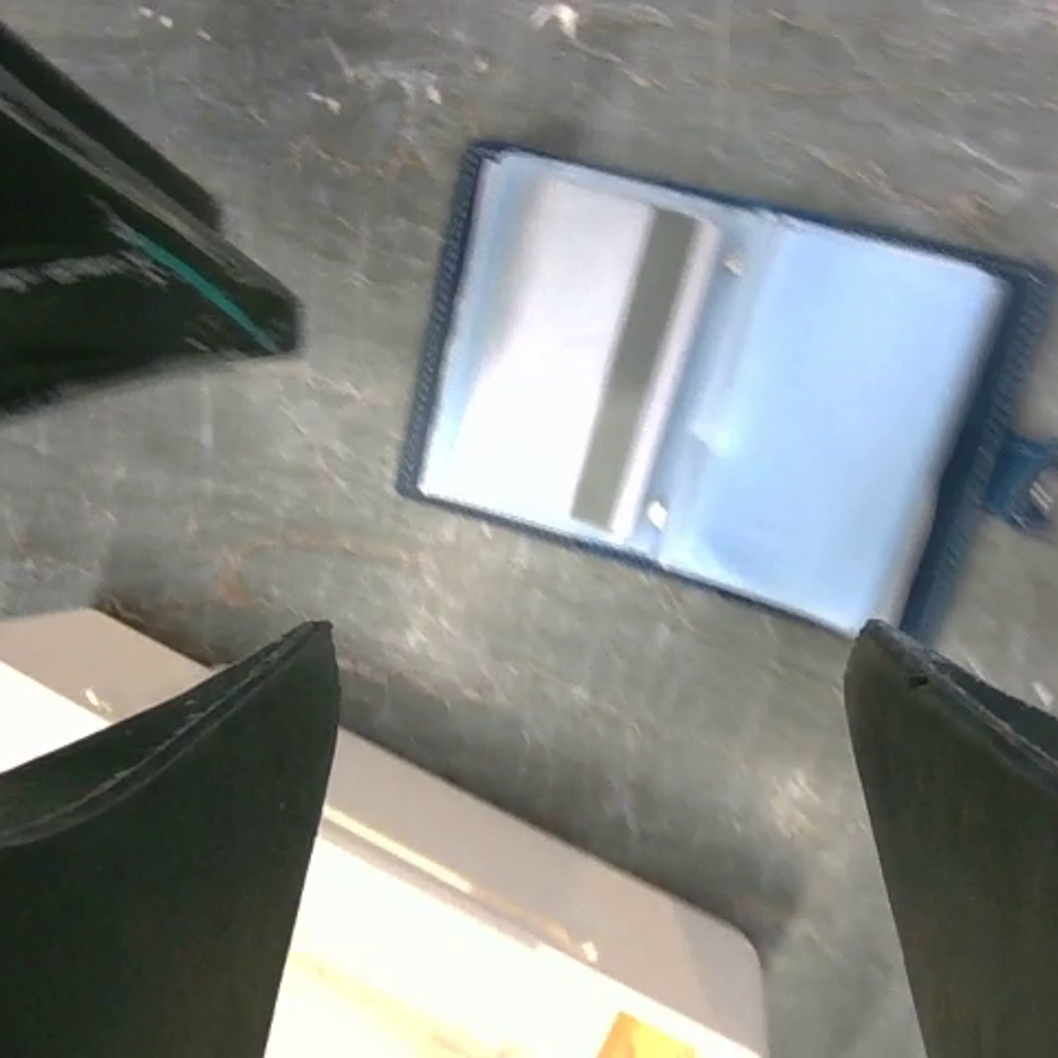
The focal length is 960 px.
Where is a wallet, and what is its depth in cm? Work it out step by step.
Location: (719, 369)
Edge pixels: (427, 332), (1046, 473)
Span in the image = √((1046 − 427)² + (473 − 332)²) = 635 px
True span ≈ 17.2 cm
Depth = focal length × true span / span in the image = 960 × 17.2 / 635 = 26.0 cm
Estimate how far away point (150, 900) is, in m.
0.087
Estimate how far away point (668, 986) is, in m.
0.236
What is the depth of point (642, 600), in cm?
27.5
